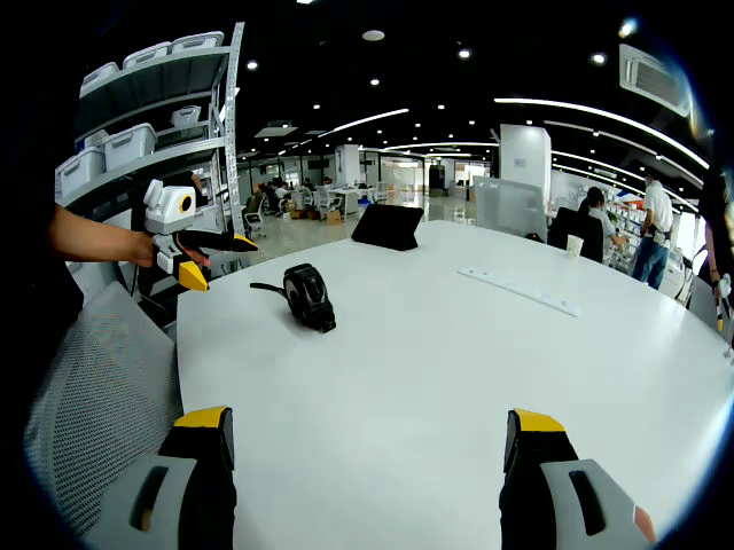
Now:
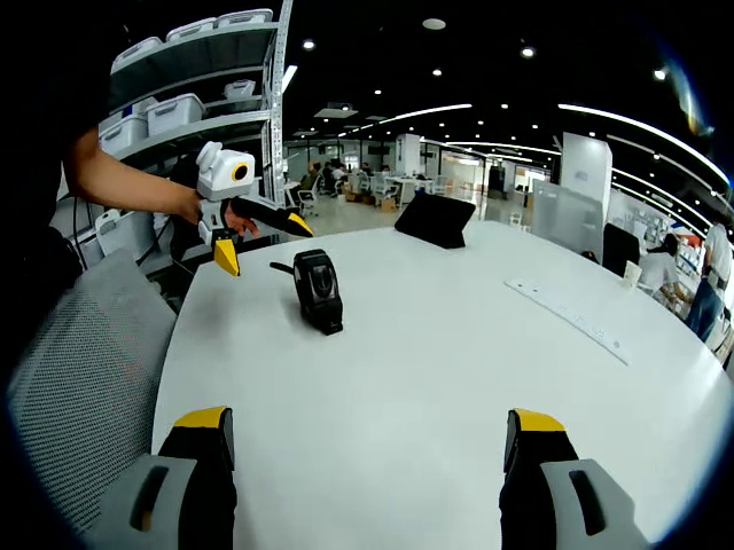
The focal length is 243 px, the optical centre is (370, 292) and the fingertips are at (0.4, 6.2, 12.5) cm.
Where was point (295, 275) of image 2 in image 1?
[286, 288]
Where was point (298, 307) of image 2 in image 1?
[290, 315]
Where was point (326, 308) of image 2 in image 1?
[320, 311]
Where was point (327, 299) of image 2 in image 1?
[320, 303]
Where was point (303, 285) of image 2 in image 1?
[298, 295]
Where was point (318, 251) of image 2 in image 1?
[305, 265]
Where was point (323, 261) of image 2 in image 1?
[313, 273]
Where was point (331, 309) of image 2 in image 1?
[324, 311]
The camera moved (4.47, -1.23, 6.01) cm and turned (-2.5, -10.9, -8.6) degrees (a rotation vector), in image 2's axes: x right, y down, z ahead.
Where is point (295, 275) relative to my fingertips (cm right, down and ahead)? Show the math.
In image 1: (286, 288)
Lens distortion: small
Without the rotation = (286, 288) rotated by (2.5, 10.9, 8.6) degrees = (337, 269)
Parallax in x = 337 - 295 = 42 px
Pixels from centre = 337 - 370 = -33 px
Depth = (focal length * move right - pixels from centre * move ahead) / parallax = (243 * 4.47 - (-33) * 6.01) / 42 = (1086.21 - (-198.33)) / 42 = 1284.54 / 42 = 30.6 cm
Right of the camera ≈ -9.8 cm
Down from the camera ≈ -2.2 cm
Offset = (right, down, depth) - fingertips = (-9.8, -2.2, 30.6) - (0.4, 6.2, 12.5) = (-10.2, -8.4, 18.1) cm
Between the fingers? no
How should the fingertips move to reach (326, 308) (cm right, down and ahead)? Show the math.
In image 1: (320, 311)
Lens distortion: small
Without the rotation = (320, 311) rotated by (2.5, 10.9, 8.6) degrees = (365, 296)
Parallax in x = 365 - 326 = 39 px
Pixels from centre = 365 - 370 = -5 px
Depth = (focal length * move right - pixels from centre * move ahead) / parallax = (243 * 4.47 - (-5) * 6.01) / 39 = (1086.21 - (-30.05)) / 39 = 1116.26 / 39 = 28.6 cm
Right of the camera = (x - centre x) * depth / focal length = (326 - 370) * 28.6 / 243 = -5.2 cm
Down from the camera = (y - centre y) * depth / focal length = (308 - 292) * 28.6 / 243 = 1.9 cm
Offset = (right, down, depth) - fingertips = (-5.2, 1.9, 28.6) - (0.4, 6.2, 12.5) = (-5.6, -4.3, 16.1) cm
Between the fingers? no
